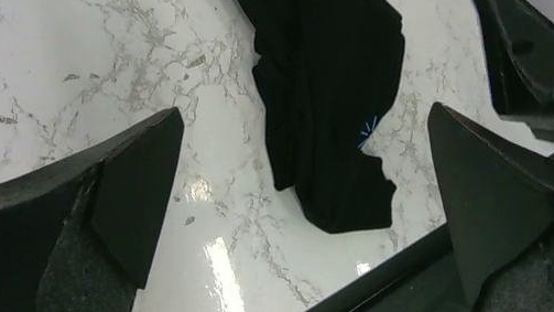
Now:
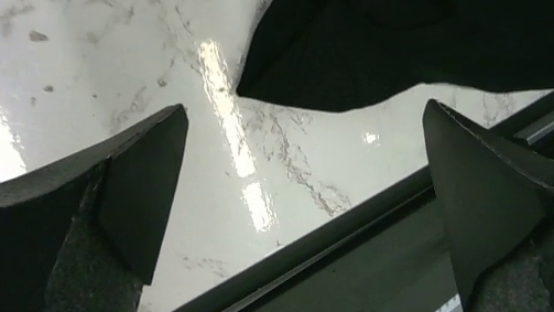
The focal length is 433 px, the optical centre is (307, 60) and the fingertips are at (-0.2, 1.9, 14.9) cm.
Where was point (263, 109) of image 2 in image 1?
[250, 217]
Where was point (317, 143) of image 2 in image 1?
[292, 244]
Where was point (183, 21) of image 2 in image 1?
[192, 154]
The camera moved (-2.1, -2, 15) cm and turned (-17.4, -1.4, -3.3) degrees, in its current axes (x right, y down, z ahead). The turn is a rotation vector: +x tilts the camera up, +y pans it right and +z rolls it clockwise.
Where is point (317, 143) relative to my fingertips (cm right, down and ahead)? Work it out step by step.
Match in image 1: (292, 244)
Lens distortion: small
With the camera's turn undone = (292, 244) rotated by (17.4, 1.4, 3.3) degrees = (297, 102)
Parallax in y = 102 - 143 = -41 px
Pixels from centre = 102 - 60 = 42 px
Depth = (focal length * move down - pixels from centre * move ahead) / parallax = (433 * (-2) - 42 * 15) / (-41) = (-866 - 630) / (-41) = -1496 / (-41) = 36.5 cm
Right of the camera = (x - centre x) * depth / focal length = (317 - 307) * 36.5 / 433 = 0.8 cm
Down from the camera = (y - centre y) * depth / focal length = (143 - 60) * 36.5 / 433 = 7.0 cm
From the fingertips = (right, down, depth) - fingertips = (0.8, 7.0, 36.5) - (-0.2, 1.9, 14.9) = (1.0, 5.1, 21.6) cm
Between the fingers? no
